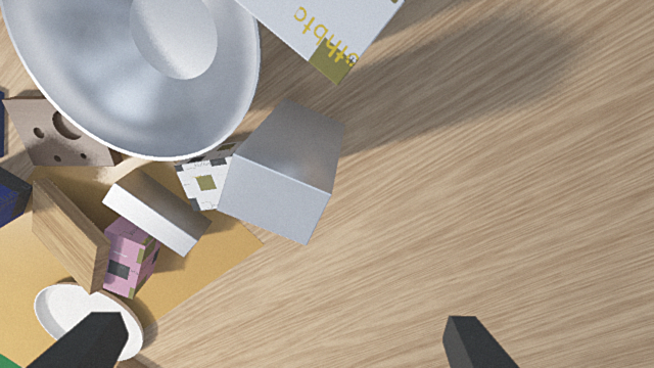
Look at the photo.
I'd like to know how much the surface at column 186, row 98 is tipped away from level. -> 32°
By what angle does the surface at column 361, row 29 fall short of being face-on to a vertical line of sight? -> 0°
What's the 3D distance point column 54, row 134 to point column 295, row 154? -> 32.9 centimeters
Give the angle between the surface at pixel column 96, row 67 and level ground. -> 41°
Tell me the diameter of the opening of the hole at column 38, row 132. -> 1.4 centimeters
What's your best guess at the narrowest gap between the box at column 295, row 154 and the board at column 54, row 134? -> 19.4 centimeters
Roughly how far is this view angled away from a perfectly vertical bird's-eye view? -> 28°
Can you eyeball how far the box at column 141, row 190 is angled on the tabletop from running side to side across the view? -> 42°
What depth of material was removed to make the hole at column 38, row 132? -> 0.5 centimeters
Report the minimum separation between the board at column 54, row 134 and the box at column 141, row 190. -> 1.7 centimeters
